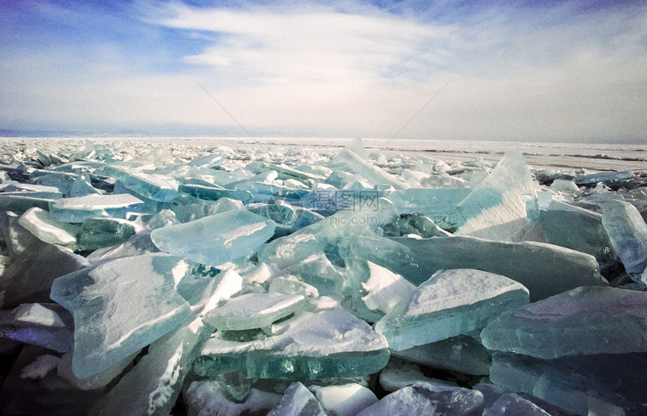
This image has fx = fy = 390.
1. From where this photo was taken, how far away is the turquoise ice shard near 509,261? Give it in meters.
Approximately 1.64m.
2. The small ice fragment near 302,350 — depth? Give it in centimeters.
About 124cm.
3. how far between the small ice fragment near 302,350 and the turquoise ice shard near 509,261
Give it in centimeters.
Around 97cm, point to point.
